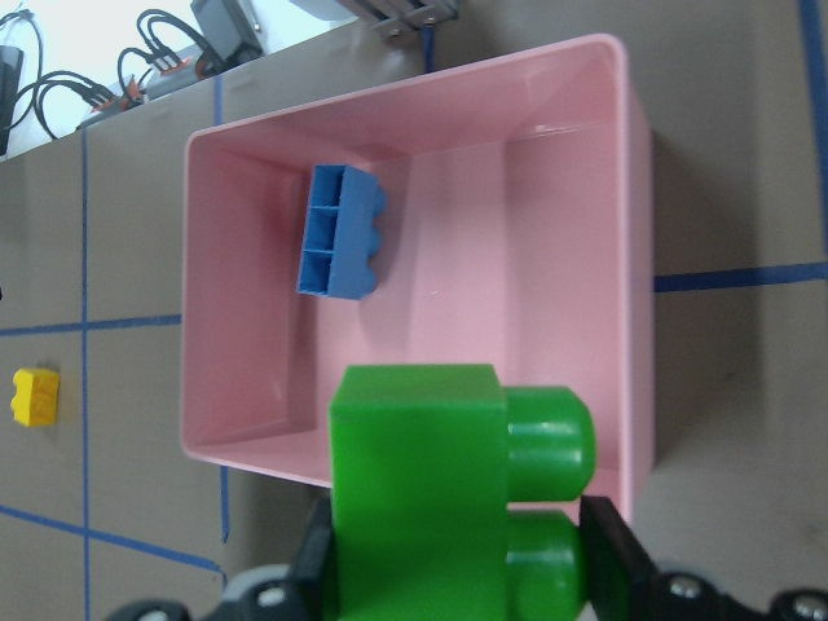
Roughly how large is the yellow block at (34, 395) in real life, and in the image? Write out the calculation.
Actual size ≈ 6.9 cm
Edge pixels: (32, 426), (36, 368)
Apparent size = sqrt((36 - 32)^2 + (426 - 368)^2) = 58 px
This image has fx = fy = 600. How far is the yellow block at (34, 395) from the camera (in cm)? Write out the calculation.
Distance from the camera = focal length * actual size / apparent size = 600 * 6.9 / 58 = 71.4 cm
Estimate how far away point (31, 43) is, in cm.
96.2
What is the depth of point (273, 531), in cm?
53.3
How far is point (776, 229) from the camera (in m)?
0.333
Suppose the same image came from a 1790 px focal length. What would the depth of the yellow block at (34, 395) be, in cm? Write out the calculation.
Distance from the camera = focal length * actual size / apparent size = 1790 * 6.9 / 58 = 212.9 cm
